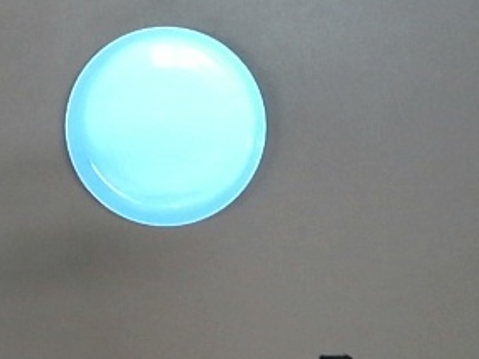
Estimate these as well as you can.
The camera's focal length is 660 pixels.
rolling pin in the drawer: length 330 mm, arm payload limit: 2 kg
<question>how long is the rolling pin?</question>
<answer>the rolling pin is 330 mm long.</answer>
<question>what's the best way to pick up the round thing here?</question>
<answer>grip it gently by the rim</answer>
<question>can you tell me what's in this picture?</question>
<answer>a shiny light blue plate sits on a plain grey-brown surface, with a small bit of something black at the bottom edge.</answer>
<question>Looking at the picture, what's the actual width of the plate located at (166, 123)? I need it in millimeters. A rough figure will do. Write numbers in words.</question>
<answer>one hundred eighty-eight millimetres</answer>
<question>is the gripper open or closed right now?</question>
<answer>can't tell, too little of it shows</answer>
